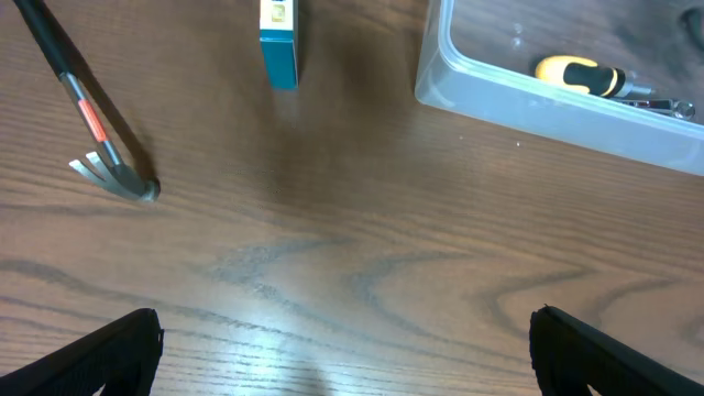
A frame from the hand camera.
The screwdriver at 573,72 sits 29.9 centimeters from the gripper's fingertips.
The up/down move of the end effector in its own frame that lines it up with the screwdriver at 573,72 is 3.7 centimeters up.
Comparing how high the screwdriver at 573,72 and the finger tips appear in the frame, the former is higher.
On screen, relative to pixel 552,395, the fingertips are higher.
